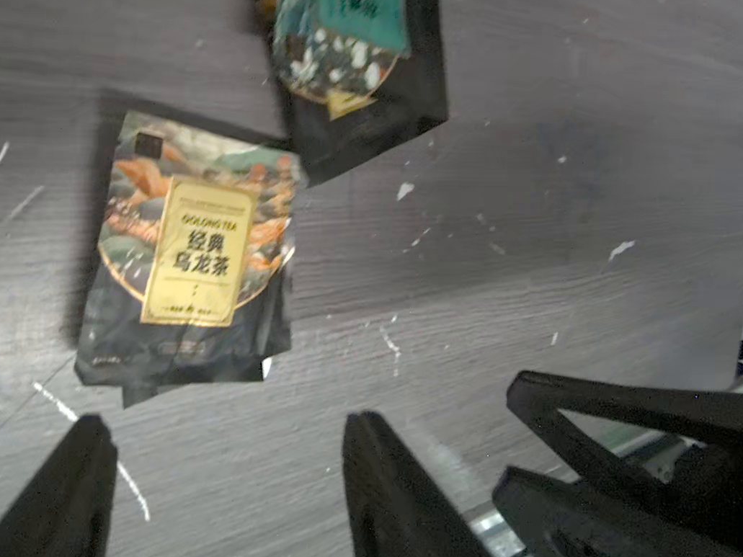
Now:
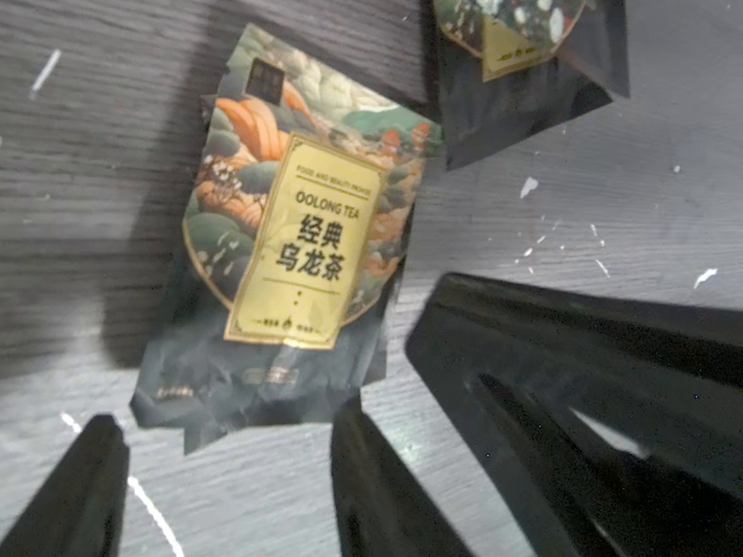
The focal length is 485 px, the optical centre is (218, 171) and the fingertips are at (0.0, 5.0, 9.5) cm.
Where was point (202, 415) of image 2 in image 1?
[129, 376]
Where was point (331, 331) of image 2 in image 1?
[226, 312]
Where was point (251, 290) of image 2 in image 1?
[157, 287]
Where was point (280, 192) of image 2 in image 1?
[170, 217]
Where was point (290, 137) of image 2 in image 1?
[172, 180]
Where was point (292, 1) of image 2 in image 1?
[171, 85]
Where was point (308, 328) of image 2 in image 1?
[207, 311]
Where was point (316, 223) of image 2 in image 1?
[201, 235]
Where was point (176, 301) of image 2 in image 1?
[101, 298]
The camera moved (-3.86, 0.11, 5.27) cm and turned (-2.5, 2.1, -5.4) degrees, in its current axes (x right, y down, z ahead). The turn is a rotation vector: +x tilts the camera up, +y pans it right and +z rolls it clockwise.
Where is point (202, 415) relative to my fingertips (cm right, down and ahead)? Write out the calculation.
In image 1: (129, 376)
Lens distortion: small
With the camera's turn undone = (129, 376) rotated by (2.5, -2.1, 5.4) degrees = (94, 343)
Parallax in x = 94 - 202 = -108 px
Pixels from centre = 94 - 218 = -124 px
Depth = (focal length * move right - pixels from centre * move ahead) / parallax = (485 * (-3.86) - (-124) * 5.27) / (-108) = (-1872.1 - (-653.48)) / (-108) = -1218.62 / (-108) = 11.3 cm
Right of the camera: about -0.4 cm
Down from the camera: about 5.3 cm
From the fingertips = (right, down, depth) - fingertips = (-0.4, 5.3, 11.3) - (0.0, 5.0, 9.5) = (-0.4, 0.3, 1.8) cm
Would the fingertips close on that exact spot? maybe
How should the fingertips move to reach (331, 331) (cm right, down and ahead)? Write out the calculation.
In image 1: (226, 312)
Lens distortion: small
With the camera's turn undone = (226, 312) rotated by (2.5, -2.1, 5.4) degrees = (196, 289)
Parallax in x = 196 - 331 = -135 px
Pixels from centre = 196 - 218 = -22 px
Depth = (focal length * move right - pixels from centre * move ahead) / parallax = (485 * (-3.86) - (-22) * 5.27) / (-135) = (-1872.1 - (-115.94)) / (-135) = -1756.16 / (-135) = 13.0 cm
Right of the camera: about 3.0 cm
Down from the camera: about 4.0 cm
From the fingertips = (right, down, depth) - fingertips = (3.0, 4.0, 13.0) - (0.0, 5.0, 9.5) = (3.0, -1.0, 3.5) cm
Would the fingertips close on that exact spot? no
